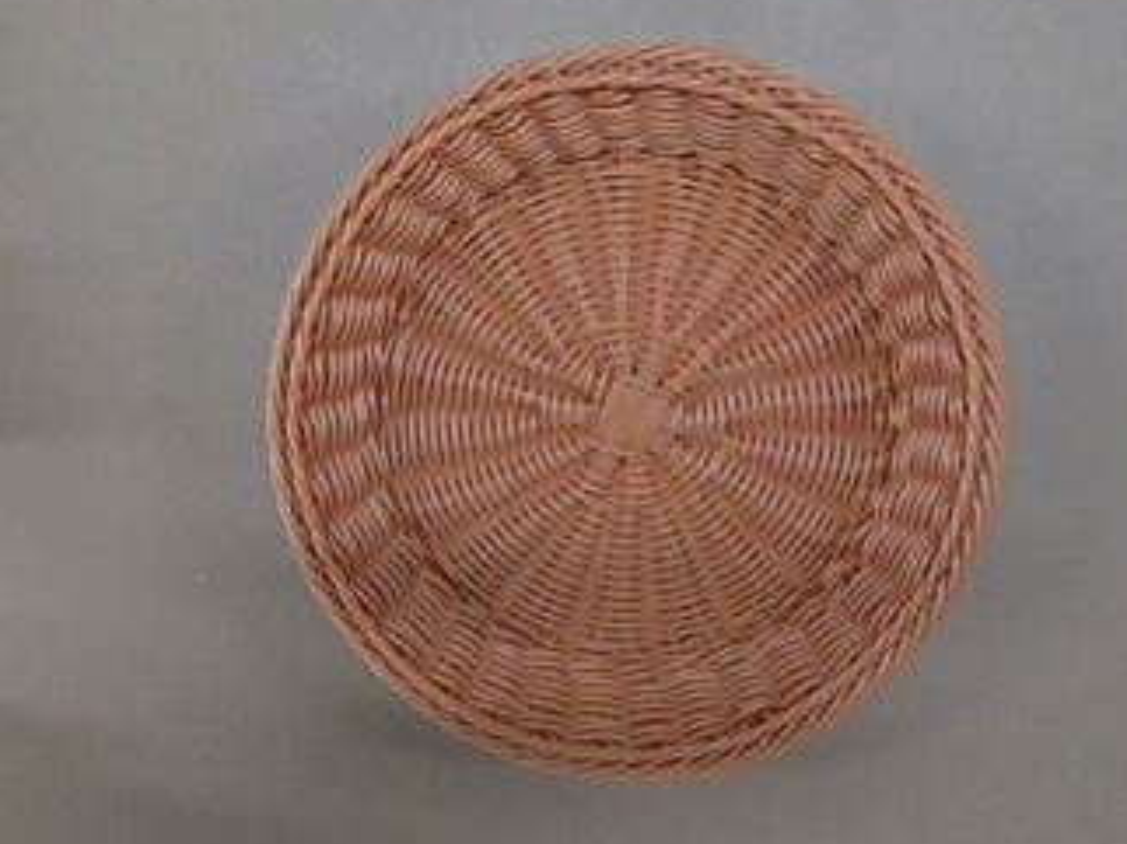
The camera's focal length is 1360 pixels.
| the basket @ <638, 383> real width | 0.29 m |
